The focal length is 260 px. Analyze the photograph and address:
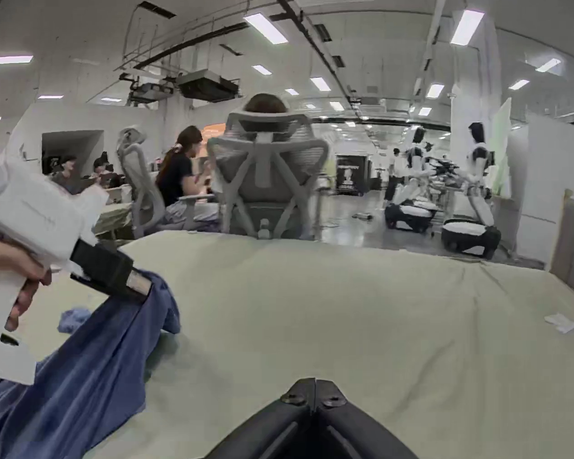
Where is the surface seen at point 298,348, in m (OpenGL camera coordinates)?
(0.017, -0.207, -0.418)

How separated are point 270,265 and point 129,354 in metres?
0.57

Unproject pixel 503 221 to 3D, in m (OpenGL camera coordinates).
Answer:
(2.832, 0.217, -2.603)

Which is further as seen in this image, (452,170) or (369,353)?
(452,170)

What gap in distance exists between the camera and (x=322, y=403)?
0.256 ft

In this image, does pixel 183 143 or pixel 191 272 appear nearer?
pixel 191 272

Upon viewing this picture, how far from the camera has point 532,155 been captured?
191.0cm

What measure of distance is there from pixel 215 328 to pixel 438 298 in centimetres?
54.8

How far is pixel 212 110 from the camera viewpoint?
694.4cm

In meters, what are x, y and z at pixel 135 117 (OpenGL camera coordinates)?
(-4.320, 3.287, -6.209)

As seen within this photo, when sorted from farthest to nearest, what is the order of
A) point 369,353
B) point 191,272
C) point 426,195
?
point 426,195
point 191,272
point 369,353

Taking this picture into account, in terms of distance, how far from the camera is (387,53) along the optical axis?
18.557 feet

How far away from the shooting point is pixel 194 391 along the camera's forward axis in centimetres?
31.2

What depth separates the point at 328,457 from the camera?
0.06 metres

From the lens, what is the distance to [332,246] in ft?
3.42

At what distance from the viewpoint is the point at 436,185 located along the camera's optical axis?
3253 mm

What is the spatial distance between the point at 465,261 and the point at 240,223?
3.375 feet

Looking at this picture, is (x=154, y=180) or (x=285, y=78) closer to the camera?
(x=154, y=180)

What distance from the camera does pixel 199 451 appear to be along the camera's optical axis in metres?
0.21

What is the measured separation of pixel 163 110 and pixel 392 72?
6.71 m

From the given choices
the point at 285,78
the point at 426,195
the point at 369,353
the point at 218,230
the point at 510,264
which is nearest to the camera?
the point at 369,353

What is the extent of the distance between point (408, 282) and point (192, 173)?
5.166 ft

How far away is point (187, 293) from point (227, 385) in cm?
35.6
